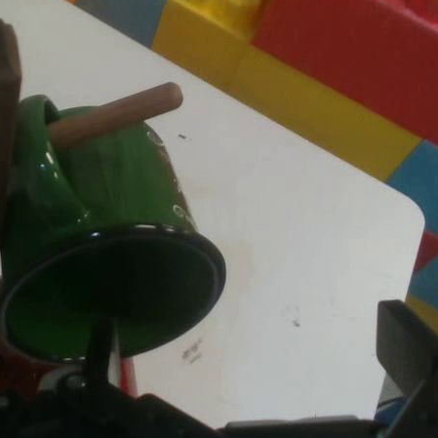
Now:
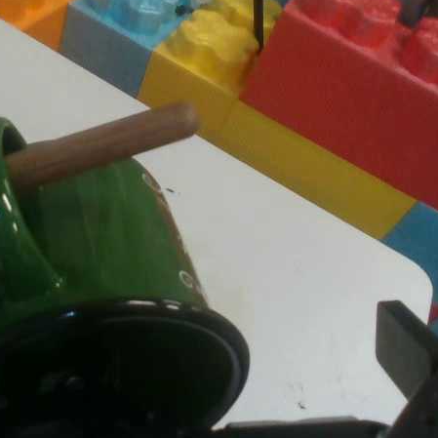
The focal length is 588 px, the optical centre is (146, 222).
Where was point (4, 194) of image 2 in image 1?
[47, 152]
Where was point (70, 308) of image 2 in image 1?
[95, 230]
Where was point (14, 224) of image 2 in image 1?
[55, 173]
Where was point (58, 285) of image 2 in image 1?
[85, 215]
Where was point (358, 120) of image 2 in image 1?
[366, 62]
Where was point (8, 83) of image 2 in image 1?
[31, 38]
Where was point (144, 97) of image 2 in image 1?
[159, 45]
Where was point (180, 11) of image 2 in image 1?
out of view
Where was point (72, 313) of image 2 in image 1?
[96, 234]
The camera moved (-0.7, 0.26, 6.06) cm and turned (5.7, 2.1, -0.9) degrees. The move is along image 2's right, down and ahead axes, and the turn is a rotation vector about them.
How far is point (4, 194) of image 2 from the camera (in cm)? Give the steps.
Same point in image 1: (47, 152)
Lens distortion: small
With the camera's turn undone = (47, 152) rotated by (-5.7, -2.1, 0.9) degrees = (26, 209)
Disparity in x = 26 − 4 = 22 px
Pixels from centre = 26 − 146 = -120 px
Depth = (focal length × move right − pixels from centre × move ahead) / disparity = (588 × (-0.7) − (-120) × 6.06) / 22 = (-411.6 − (-727.2)) / 22 = 315.6 / 22 = 14.3 cm
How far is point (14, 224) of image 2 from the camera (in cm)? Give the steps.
Same point in image 1: (55, 173)
Lens distortion: small
With the camera's turn undone = (55, 173) rotated by (-5.7, -2.1, 0.9) degrees = (33, 230)
Disparity in x = 33 − 14 = 19 px
Pixels from centre = 33 − 146 = -113 px
Depth = (focal length × move right − pixels from centre × move ahead) / disparity = (588 × (-0.7) − (-113) × 6.06) / 19 = (-411.6 − (-684.78)) / 19 = 273.18 / 19 = 14.4 cm
